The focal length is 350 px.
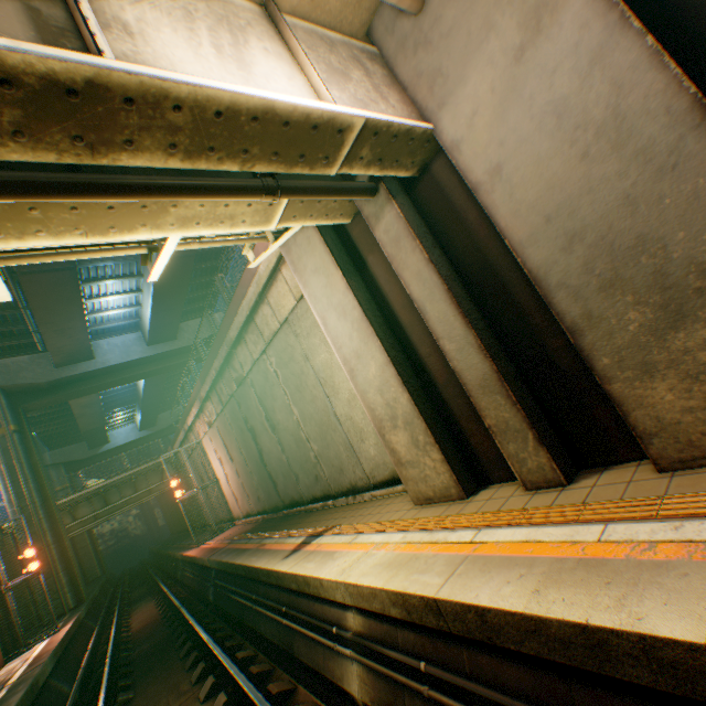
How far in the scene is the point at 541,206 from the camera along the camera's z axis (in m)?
3.38

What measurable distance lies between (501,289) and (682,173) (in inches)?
72.6

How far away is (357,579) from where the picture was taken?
4.42 m

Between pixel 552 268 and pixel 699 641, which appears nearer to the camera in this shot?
pixel 699 641

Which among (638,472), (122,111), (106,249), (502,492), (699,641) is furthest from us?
(106,249)

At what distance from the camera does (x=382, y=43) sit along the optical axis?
414 cm

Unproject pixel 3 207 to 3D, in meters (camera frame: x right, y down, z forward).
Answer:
(-2.86, -1.19, 2.89)

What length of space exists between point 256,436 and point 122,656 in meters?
7.39

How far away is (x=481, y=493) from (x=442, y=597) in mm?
2115

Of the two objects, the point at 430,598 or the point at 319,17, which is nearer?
the point at 430,598

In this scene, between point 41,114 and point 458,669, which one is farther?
point 458,669

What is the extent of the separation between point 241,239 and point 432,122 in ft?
12.3

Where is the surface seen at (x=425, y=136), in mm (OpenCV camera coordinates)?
(814, -2443, 3979)

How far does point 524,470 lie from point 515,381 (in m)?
1.09

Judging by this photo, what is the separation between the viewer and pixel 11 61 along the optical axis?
1.79 m

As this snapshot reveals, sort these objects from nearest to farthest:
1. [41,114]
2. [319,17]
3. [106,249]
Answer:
[41,114], [319,17], [106,249]

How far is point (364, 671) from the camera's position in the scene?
4.33m

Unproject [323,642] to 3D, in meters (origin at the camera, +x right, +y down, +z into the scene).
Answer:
(-0.42, 4.20, 5.12)

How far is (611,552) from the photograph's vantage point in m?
2.63

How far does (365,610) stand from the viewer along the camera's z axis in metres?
4.51

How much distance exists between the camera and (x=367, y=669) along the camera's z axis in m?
4.29

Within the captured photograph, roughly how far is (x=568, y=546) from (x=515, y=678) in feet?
3.53

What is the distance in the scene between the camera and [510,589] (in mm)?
2805
